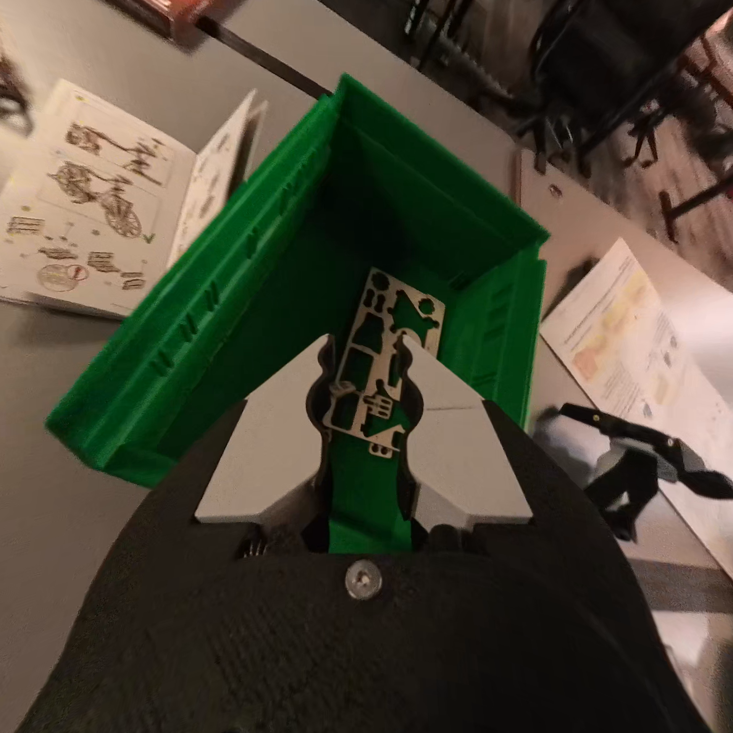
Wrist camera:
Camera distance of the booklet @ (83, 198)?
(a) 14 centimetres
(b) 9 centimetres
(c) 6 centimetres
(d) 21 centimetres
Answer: (d) 21 centimetres
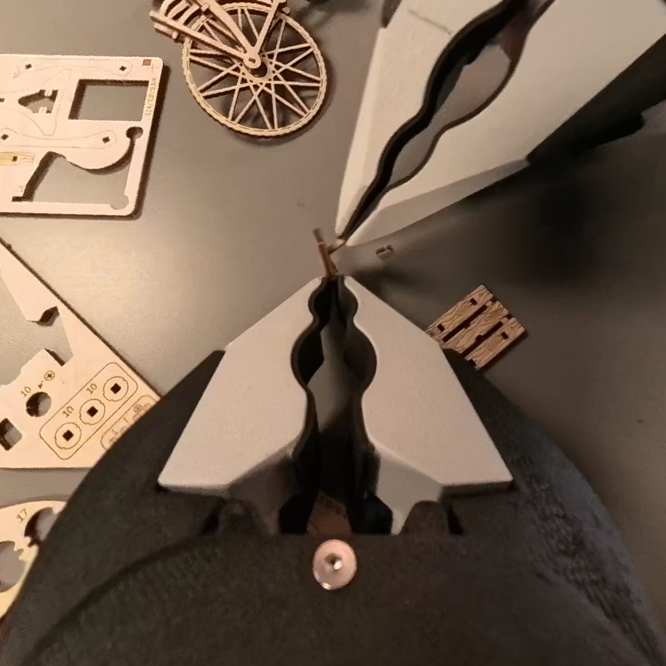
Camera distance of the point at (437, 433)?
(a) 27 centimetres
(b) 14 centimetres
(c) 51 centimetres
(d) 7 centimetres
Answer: (d) 7 centimetres
